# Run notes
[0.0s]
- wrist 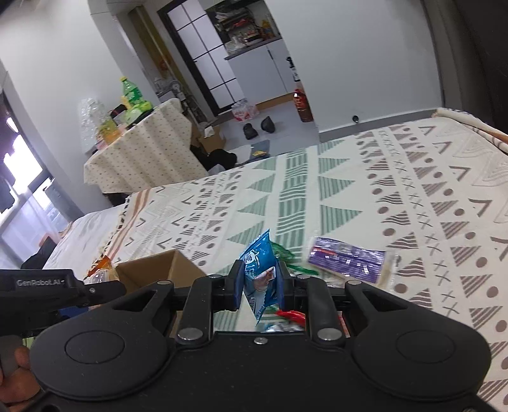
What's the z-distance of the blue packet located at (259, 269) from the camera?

Roughly 5.4 inches

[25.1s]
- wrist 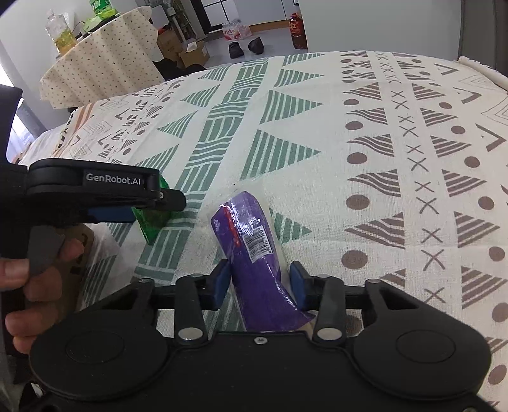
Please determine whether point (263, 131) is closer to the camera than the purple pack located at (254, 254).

No

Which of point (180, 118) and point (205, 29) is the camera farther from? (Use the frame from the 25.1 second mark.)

Point (205, 29)

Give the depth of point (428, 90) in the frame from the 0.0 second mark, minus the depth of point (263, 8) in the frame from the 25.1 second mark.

-27.0 inches

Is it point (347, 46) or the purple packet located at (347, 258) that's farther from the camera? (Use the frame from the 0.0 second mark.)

Point (347, 46)

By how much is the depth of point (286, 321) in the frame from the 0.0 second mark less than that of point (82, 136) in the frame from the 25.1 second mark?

8.7 inches

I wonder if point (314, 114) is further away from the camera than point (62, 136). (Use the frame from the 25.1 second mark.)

No

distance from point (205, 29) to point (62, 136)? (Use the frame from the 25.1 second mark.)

Roughly 116.4 inches

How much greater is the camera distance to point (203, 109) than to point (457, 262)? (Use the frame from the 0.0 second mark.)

Roughly 119.2 inches

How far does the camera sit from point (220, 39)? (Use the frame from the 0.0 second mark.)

Roughly 98.2 inches

